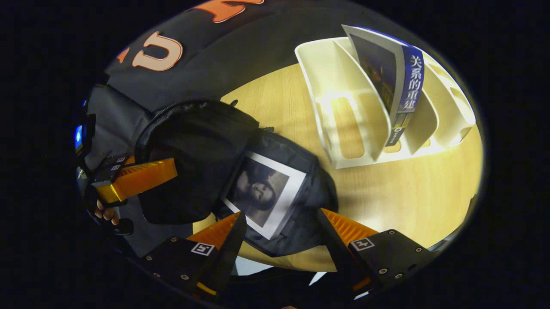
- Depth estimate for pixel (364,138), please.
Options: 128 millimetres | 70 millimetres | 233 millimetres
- 233 millimetres
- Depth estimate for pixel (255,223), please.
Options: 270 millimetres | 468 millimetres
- 270 millimetres
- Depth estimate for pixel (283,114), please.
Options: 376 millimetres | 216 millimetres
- 376 millimetres
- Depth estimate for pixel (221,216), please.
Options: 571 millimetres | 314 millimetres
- 314 millimetres
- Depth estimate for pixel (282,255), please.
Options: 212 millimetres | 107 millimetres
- 212 millimetres
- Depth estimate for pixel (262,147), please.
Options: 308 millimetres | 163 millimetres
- 308 millimetres
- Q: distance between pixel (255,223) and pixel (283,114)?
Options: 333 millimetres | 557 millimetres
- 333 millimetres
